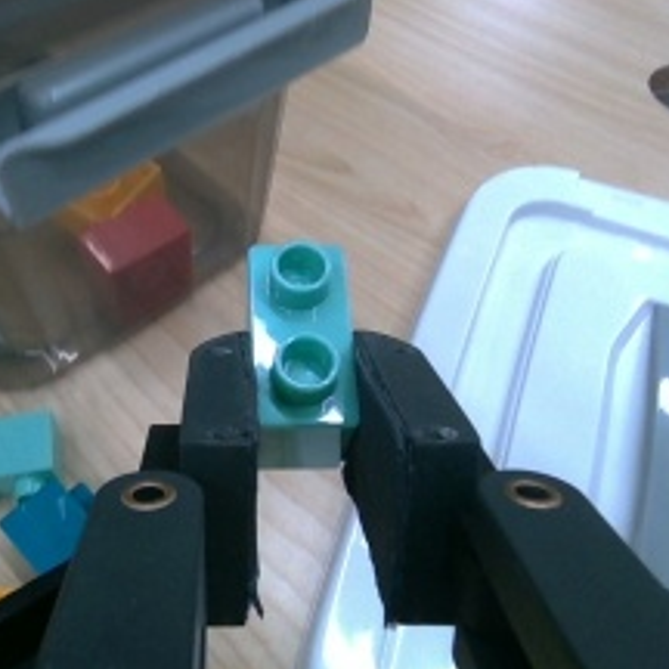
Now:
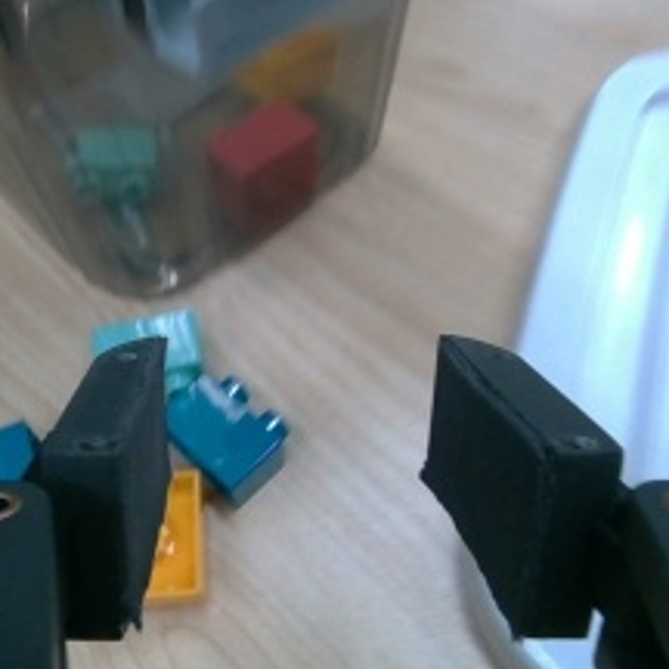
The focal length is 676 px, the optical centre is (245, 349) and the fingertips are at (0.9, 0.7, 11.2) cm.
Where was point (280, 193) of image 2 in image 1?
[155, 285]
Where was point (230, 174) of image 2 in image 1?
[101, 268]
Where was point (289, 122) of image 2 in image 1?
[162, 221]
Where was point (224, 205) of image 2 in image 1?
[97, 297]
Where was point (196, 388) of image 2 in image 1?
[45, 496]
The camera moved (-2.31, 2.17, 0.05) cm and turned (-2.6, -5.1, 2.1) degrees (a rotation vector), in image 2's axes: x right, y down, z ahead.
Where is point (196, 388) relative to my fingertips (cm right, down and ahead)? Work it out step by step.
In image 1: (45, 496)
Lens distortion: small
Without the rotation = (45, 496) rotated by (2.6, 5.1, -2.1) degrees = (115, 467)
Parallax in x = 115 - 196 = -81 px
Pixels from centre = 115 - 245 = -130 px
Depth = (focal length × move right - pixels from centre × move ahead) / parallax = (676 × (-2.31) - (-130) × 0.05) / (-81) = (-1561.56 - (-6.5)) / (-81) = -1555.06 / (-81) = 19.2 cm
Right of the camera = (x - centre x) × depth / focal length = (196 - 245) × 19.2 / 676 = -1.4 cm
Down from the camera = (y - centre y) × depth / focal length = (388 - 349) × 19.2 / 676 = 1.1 cm
Offset = (right, down, depth) - fingertips = (-1.4, 1.1, 19.2) - (0.9, 0.7, 11.2) = (-2.3, 0.4, 8.0) cm
Would closing now pinch that exact spot? no
